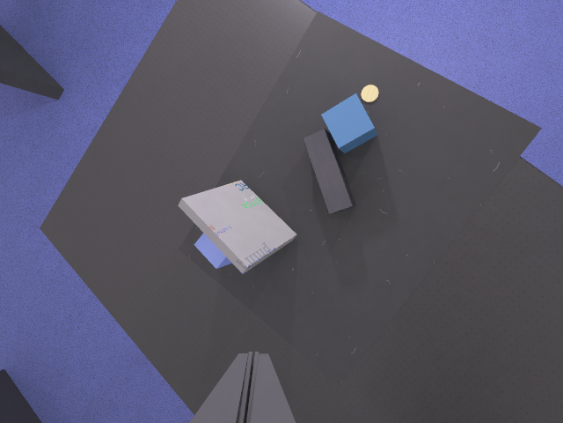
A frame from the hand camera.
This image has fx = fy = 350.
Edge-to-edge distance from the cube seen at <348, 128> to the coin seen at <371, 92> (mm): 6 millimetres
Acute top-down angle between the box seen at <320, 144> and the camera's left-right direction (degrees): 70°
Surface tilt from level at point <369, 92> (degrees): 0°
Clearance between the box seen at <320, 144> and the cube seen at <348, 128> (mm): 4 millimetres
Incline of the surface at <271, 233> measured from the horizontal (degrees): 72°
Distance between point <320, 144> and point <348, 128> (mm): 43 millimetres
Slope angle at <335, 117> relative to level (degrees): 0°
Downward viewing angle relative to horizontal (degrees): 71°
